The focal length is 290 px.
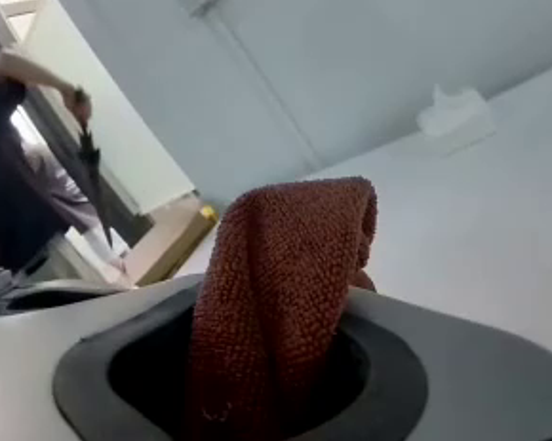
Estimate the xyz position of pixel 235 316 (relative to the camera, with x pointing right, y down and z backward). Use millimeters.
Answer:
(-10, 26, -78)

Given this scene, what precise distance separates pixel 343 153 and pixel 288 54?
0.265m

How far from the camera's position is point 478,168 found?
1.141 feet

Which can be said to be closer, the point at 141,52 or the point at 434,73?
the point at 434,73

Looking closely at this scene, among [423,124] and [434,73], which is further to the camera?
[434,73]

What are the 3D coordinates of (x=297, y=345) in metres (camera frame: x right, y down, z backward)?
(0.006, 0.032, -0.076)

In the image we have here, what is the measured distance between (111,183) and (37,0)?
1251mm

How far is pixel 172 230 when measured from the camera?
0.775 metres

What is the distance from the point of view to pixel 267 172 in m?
0.763

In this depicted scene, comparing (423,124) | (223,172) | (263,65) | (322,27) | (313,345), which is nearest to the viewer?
(313,345)

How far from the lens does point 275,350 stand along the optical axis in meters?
0.078

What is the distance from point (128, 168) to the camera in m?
1.359

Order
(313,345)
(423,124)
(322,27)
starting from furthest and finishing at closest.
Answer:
(322,27) > (423,124) > (313,345)

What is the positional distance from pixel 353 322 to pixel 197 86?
2.298 ft

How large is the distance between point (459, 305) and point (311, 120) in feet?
1.625

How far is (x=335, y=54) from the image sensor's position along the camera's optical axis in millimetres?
519

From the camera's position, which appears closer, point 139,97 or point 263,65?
point 263,65

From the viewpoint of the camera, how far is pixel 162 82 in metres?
0.655

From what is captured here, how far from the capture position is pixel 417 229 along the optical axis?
1.171ft

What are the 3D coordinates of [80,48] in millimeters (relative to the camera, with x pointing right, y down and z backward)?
(-897, -742, -962)

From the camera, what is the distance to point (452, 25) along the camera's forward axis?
42.3 cm

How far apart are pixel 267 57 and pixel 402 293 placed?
20.49 inches

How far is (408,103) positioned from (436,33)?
154mm
